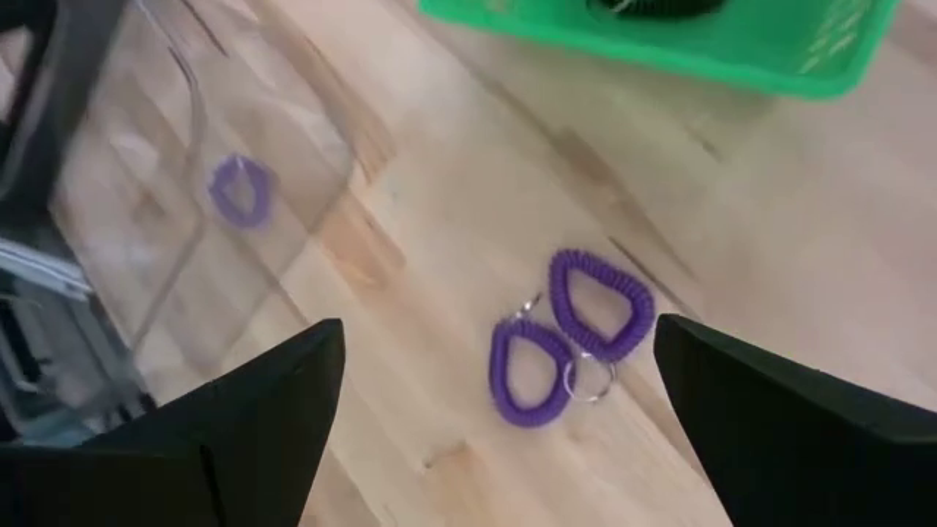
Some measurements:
Could you tell me how far to the left or right the purple spring keychain near x=239, y=167 is from the fingers? I need it in millimeters. Positive means right.
Answer:
-169
how far do the fingers have to go forward to get to the purple spring keychain near x=239, y=167
I need it in millimeters.
Answer:
237
